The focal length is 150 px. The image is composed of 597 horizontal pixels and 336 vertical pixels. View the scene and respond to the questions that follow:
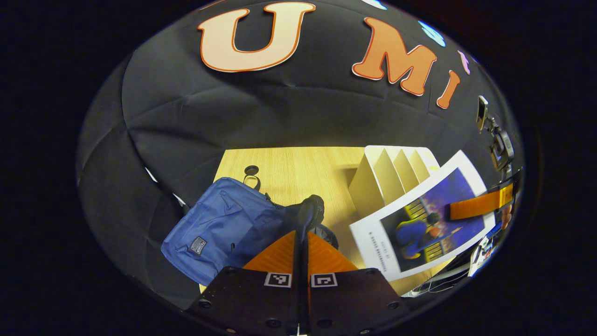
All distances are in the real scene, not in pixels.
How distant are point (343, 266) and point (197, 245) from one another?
1.044 ft

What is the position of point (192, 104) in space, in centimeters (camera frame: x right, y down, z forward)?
(-34.2, -24.8, 35.0)

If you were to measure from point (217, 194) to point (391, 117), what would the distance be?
2.286 ft

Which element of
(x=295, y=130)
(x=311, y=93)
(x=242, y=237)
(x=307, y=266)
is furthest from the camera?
(x=295, y=130)

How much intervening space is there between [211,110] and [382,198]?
1.977 ft

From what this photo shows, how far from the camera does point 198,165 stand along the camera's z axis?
0.574 metres

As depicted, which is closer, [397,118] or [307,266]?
[307,266]

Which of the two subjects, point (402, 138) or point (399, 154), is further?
point (402, 138)

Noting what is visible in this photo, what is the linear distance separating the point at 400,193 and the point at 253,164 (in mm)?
535

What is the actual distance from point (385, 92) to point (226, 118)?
1.900 ft

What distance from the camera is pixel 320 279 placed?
62mm

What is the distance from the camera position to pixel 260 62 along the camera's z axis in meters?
0.299

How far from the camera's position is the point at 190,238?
0.800 ft

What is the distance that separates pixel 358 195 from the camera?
455 mm

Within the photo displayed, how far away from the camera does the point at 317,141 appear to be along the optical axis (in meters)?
0.619

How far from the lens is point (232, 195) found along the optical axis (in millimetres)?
348

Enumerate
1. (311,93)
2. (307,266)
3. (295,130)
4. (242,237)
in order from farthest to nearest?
(295,130) → (311,93) → (242,237) → (307,266)

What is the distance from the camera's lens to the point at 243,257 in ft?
0.826

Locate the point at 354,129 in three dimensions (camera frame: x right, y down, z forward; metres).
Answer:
(0.238, -0.197, 0.564)

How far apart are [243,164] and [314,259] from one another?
1.815 ft

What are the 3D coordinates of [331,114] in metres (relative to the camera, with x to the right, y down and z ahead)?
(0.125, -0.233, 0.495)

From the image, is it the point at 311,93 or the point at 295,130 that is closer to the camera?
the point at 311,93

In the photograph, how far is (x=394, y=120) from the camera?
51.1 cm
